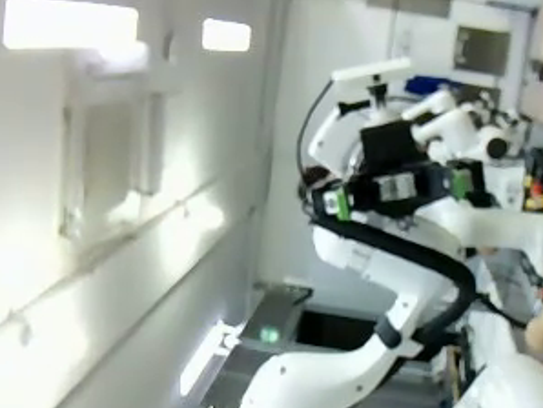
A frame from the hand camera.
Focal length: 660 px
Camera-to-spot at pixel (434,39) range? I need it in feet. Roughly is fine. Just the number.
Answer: 20
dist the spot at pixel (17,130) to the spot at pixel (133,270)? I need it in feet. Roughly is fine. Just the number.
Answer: 4
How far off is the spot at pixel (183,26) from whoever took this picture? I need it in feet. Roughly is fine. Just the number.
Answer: 13
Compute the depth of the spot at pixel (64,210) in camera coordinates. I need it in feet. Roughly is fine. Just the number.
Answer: 9
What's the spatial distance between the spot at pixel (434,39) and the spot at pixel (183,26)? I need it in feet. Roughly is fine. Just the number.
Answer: 10
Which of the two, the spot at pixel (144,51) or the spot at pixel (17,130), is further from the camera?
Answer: spot at pixel (144,51)
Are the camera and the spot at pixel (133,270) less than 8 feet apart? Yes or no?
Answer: no
